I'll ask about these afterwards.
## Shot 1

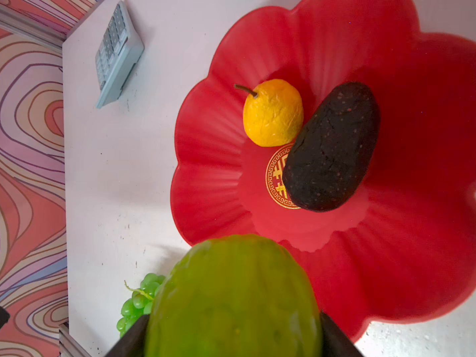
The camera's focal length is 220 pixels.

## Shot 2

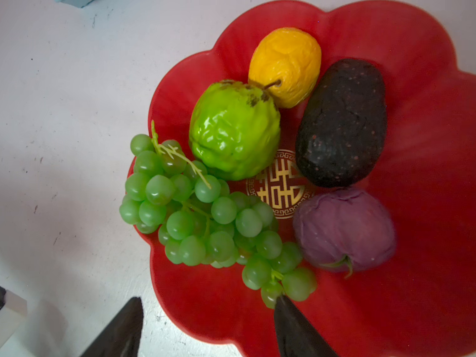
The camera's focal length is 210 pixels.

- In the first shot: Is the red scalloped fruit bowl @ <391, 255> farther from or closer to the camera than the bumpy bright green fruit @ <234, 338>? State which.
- farther
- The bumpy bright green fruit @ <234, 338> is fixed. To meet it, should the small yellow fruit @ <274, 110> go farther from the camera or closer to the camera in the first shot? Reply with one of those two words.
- closer
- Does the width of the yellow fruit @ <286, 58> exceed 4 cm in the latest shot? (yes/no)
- yes
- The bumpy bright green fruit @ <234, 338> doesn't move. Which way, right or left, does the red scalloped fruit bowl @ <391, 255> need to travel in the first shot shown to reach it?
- left
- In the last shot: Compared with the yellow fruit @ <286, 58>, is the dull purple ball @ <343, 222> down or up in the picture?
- down
